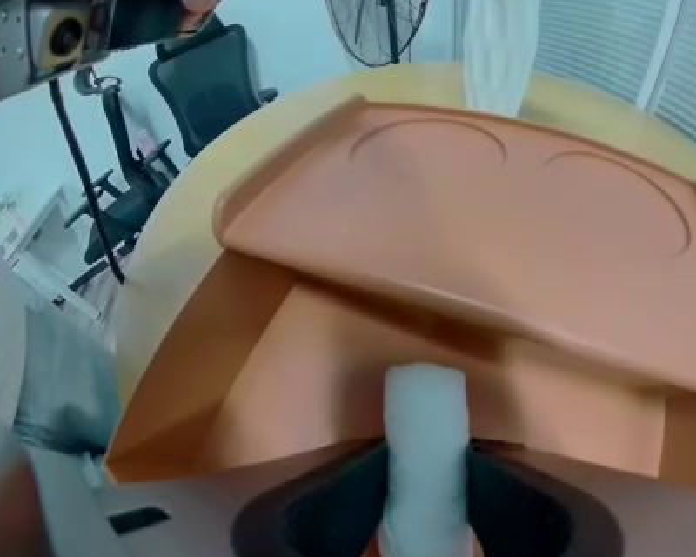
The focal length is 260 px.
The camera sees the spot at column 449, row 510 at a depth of 7.4 centimetres.
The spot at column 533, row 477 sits 4.8 centimetres from the camera.
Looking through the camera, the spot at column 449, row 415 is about 8.9 centimetres away.
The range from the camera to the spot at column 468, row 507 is 7.4 centimetres.
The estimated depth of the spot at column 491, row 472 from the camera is 6.4 centimetres.
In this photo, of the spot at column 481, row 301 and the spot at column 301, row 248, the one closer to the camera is the spot at column 481, row 301.
